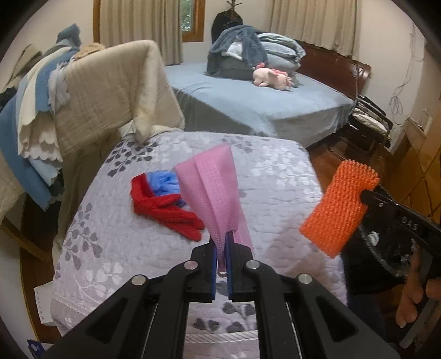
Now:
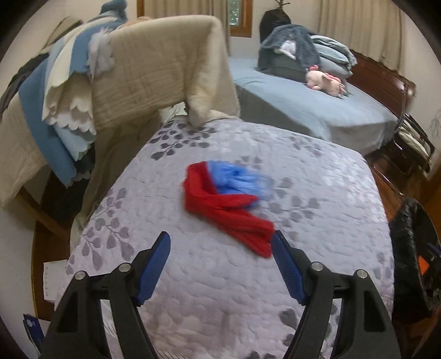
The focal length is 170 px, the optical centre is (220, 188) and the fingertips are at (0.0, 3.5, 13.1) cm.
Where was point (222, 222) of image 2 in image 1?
[160, 218]
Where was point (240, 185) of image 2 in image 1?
[171, 188]
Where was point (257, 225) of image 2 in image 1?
[185, 216]
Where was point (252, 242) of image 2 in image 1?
[184, 230]
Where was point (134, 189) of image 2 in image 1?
[97, 203]
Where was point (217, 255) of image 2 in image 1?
[160, 243]
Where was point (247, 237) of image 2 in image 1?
[180, 227]
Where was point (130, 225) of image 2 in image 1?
[97, 230]
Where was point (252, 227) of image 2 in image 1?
[181, 218]
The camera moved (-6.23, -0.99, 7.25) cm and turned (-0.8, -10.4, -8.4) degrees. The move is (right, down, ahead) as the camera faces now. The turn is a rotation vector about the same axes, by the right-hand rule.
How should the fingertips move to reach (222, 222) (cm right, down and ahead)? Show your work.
Match in image 1: (160, 218)
Lens distortion: too large to triangulate
Depth by eye ≈ 22.0 cm
Right of the camera = (x - centre x) · depth / focal length = (222 - 220) · 22.0 / 170 = 0.3 cm
Down from the camera = (y - centre y) · depth / focal length = (222 - 188) · 22.0 / 170 = 4.4 cm
From the fingertips = (right, down, depth) - fingertips = (0.3, 4.4, 22.0) - (0.0, 3.5, 13.1) = (0.3, 0.9, 8.9) cm
Is that point where the fingertips would close? no
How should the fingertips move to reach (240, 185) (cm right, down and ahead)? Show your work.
Match in image 1: (171, 188)
Lens distortion: too large to triangulate
Depth by eye ≈ 23.9 cm
Right of the camera = (x - centre x) · depth / focal length = (240 - 220) · 23.9 / 170 = 2.8 cm
Down from the camera = (y - centre y) · depth / focal length = (185 - 188) · 23.9 / 170 = -0.4 cm
From the fingertips = (right, down, depth) - fingertips = (2.8, -0.4, 23.9) - (0.0, 3.5, 13.1) = (2.8, -3.9, 10.8) cm
Is that point where the fingertips would close? no
